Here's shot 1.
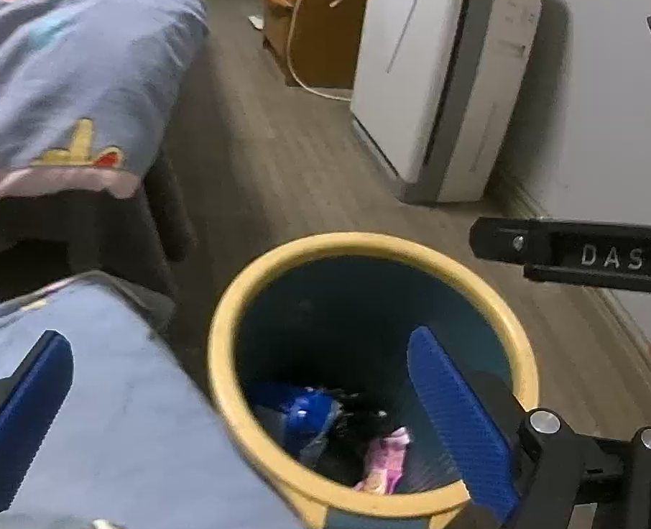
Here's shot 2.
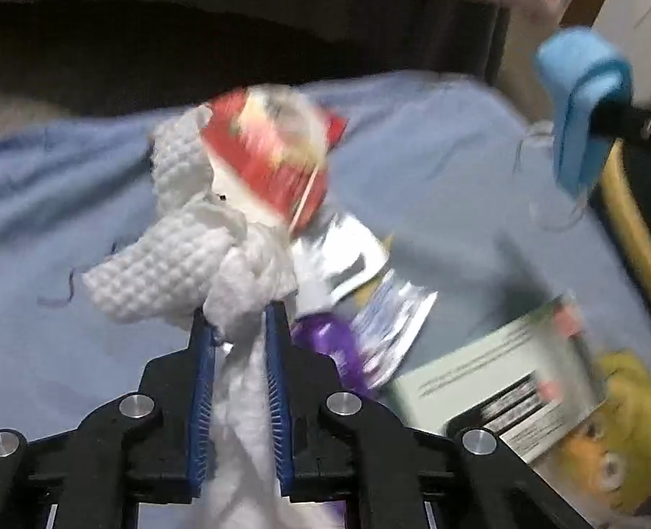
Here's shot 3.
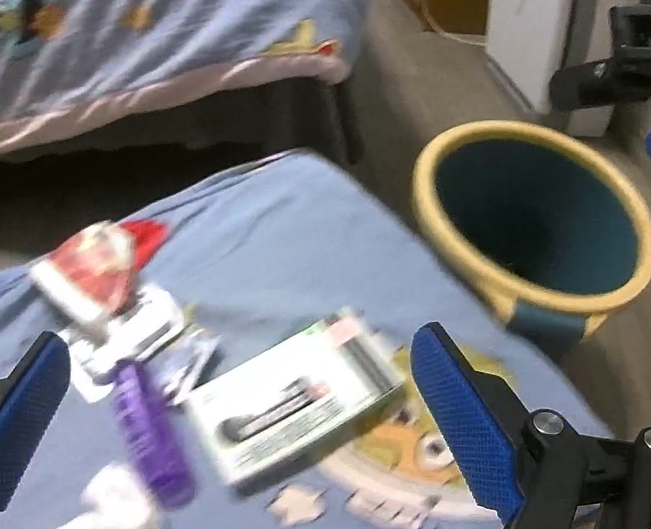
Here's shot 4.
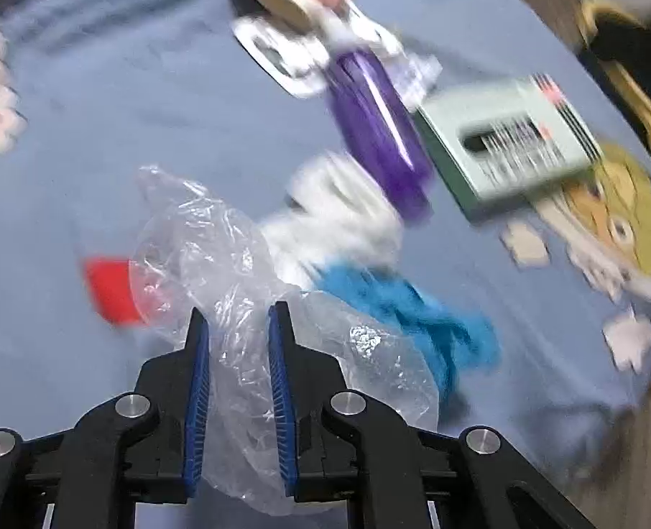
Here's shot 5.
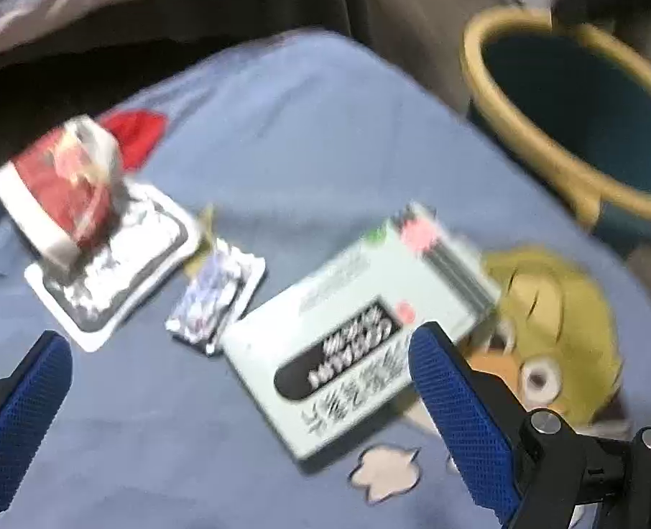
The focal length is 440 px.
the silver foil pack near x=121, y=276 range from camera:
8.6 inches
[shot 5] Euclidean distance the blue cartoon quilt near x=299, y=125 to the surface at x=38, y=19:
14.5 inches
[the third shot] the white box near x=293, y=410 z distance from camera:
10.5 inches
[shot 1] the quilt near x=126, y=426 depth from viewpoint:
10.5 inches
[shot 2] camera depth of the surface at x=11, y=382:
6.4 inches
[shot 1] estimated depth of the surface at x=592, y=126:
29.0 inches
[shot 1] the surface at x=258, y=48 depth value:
65.7 inches
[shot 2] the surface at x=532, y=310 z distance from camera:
10.0 inches
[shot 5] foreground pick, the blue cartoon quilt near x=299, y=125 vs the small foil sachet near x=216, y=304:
the small foil sachet
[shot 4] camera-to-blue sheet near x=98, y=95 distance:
8.5 inches
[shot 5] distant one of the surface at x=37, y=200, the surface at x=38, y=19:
the surface at x=38, y=19
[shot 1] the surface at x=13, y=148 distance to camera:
11.6 inches
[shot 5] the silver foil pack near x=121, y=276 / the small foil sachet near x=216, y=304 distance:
2.2 inches
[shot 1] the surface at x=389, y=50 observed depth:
35.9 inches
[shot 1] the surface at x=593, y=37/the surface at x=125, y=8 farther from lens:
the surface at x=593, y=37
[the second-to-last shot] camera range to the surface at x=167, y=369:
3.4 inches
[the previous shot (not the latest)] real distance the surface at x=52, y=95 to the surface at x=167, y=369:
8.3 inches
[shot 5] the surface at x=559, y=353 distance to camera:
8.8 inches
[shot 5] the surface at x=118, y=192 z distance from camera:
9.4 inches
